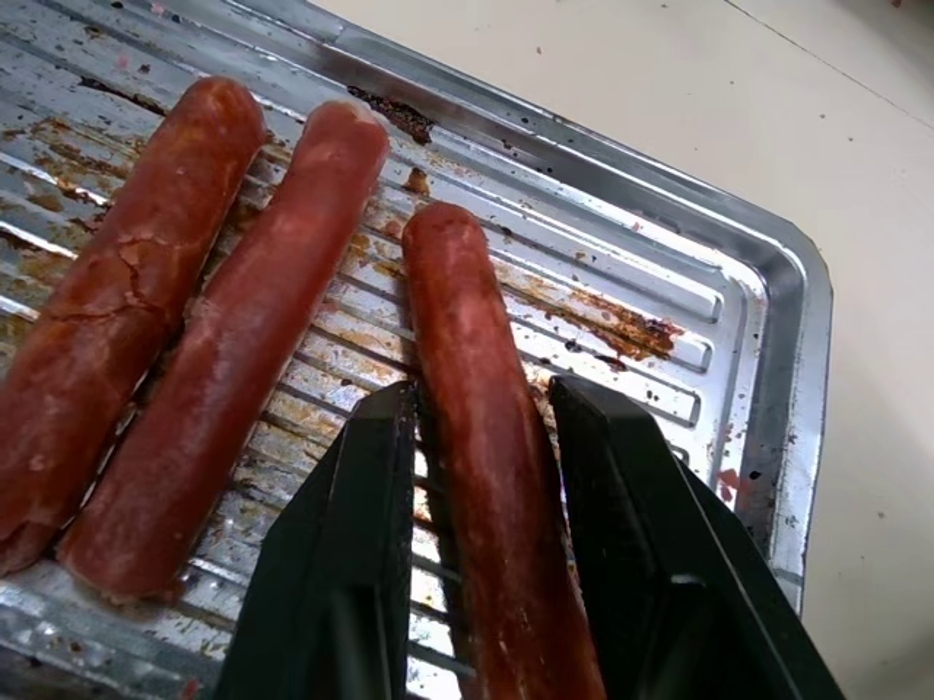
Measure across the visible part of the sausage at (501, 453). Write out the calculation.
Physical size ≈ 1.8 cm
Opposite edges: (444, 466), (551, 443)
Size in pixels = sqrt((551 - 444)^2 + (466 - 443)^2) = 109 px
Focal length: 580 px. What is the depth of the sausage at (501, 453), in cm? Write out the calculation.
Distance = focal length * physical size / size in pixels = 580 * 1.8 / 109 = 9.6 cm
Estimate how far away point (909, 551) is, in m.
0.124
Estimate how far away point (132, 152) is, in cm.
11.5
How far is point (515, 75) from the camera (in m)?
0.154
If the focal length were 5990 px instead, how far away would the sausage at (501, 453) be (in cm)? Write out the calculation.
Distance = focal length * physical size / size in pixels = 5990 * 1.8 / 109 = 98.9 cm
